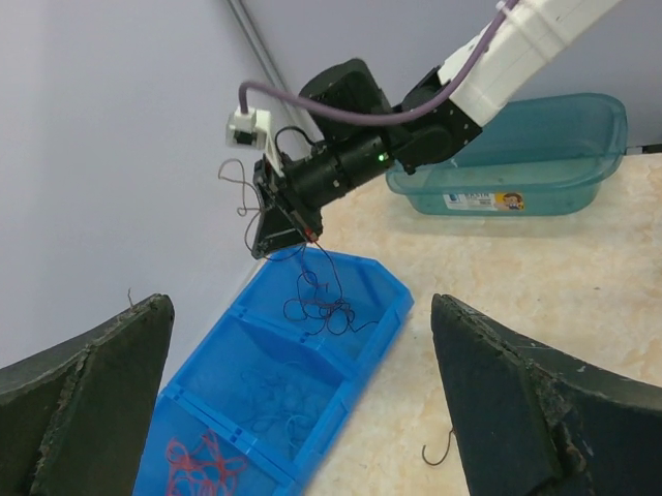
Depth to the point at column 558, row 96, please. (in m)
About 0.804 metres.
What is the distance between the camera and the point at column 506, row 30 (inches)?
Roughly 14.9 inches.
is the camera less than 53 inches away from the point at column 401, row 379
yes
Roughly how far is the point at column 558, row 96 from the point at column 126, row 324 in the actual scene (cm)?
Around 87.4 centimetres.
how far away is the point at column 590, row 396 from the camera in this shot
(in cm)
Close to 7.1 centimetres.
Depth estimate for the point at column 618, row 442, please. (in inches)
2.5 inches or so.
